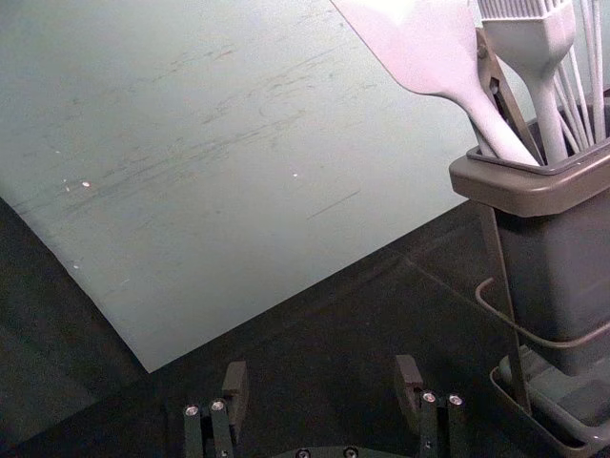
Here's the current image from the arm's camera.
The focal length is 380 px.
Which has the larger depth value, pixel <241, 93> or pixel <561, 271>?
Answer: Pixel <241, 93>.
Quick one: depth of pixel <515, 219>?
Answer: 17.2cm.
Kindly provide the distance between pixel <143, 317> and pixel <560, 302>.
Answer: 67.6cm.
If I'm looking through this camera, how far away is pixel <84, 232>?
Answer: 61.1cm.
Give me the range from the camera to pixel <166, 117>.
Answer: 59.9cm.
